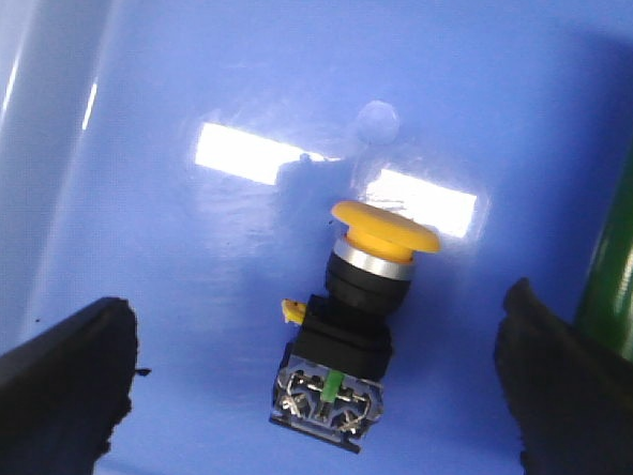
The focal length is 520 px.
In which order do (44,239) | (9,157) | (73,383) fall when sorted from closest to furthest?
(73,383) → (9,157) → (44,239)

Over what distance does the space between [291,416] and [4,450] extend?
0.398 feet

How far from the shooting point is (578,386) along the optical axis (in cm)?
7.9

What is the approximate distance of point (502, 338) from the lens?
4.12 inches

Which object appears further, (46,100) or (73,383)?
(46,100)

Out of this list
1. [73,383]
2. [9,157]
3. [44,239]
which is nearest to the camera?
[73,383]

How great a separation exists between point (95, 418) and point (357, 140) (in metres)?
0.135

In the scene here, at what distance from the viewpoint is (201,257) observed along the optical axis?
0.204m

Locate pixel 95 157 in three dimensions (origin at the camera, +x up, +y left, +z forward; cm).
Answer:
(3.0, 8.4, 20.1)

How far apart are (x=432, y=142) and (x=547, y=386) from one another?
12.3 centimetres

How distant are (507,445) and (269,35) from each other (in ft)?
0.588

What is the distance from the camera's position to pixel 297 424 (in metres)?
0.180

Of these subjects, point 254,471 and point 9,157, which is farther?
point 254,471

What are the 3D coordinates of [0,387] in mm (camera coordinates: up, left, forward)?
(-19, 40, 68)

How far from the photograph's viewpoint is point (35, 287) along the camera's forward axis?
20.3 cm

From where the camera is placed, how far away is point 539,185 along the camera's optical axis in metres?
0.193

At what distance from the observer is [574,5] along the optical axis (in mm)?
185

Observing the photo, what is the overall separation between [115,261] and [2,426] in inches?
5.72

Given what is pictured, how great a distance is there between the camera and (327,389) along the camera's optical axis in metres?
0.178

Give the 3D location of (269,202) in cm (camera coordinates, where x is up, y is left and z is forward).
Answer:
(1.3, 1.8, 20.0)

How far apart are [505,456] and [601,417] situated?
0.485ft

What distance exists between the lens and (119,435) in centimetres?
21.2
